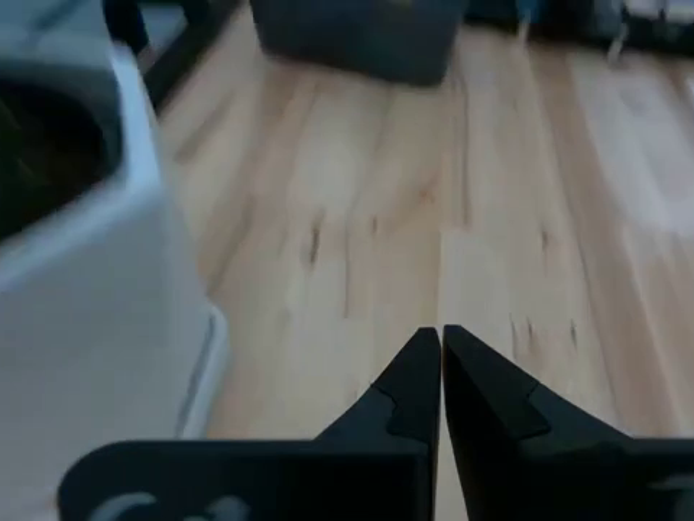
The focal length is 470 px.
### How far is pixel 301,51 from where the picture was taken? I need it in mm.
~458 millimeters

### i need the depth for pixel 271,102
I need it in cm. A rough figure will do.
~43 centimeters

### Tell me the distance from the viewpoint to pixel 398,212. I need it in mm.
~334 millimeters

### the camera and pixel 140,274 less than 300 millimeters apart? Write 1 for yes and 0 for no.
1

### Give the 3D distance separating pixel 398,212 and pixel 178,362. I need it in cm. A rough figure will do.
~19 centimeters

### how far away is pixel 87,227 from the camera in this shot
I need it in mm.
~120 millimeters

